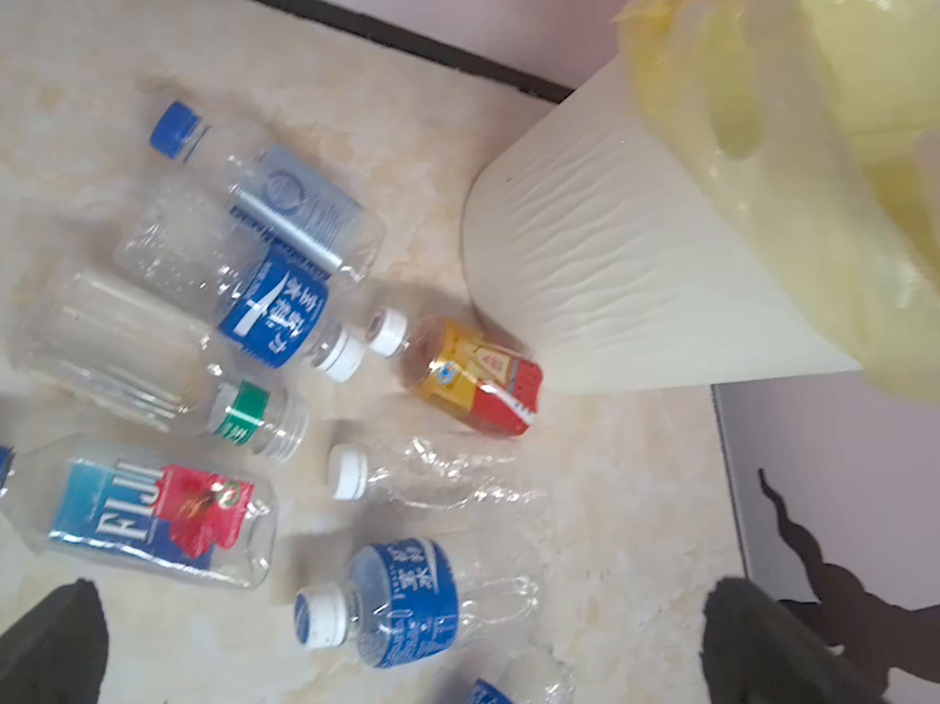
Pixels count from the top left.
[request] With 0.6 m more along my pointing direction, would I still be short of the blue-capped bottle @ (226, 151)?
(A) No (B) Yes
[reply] (A)
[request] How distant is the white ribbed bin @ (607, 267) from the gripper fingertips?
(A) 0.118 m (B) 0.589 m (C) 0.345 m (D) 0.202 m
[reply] (C)
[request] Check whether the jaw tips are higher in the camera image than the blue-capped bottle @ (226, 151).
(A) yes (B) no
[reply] (B)
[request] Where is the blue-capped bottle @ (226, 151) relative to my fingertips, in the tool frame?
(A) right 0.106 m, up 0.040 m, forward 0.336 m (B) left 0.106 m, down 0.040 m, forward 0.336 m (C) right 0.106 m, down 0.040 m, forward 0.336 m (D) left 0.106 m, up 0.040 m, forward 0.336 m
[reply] (B)
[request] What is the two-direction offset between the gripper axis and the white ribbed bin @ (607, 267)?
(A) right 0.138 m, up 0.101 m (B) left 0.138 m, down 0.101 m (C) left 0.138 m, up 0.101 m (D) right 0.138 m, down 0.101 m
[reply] (D)
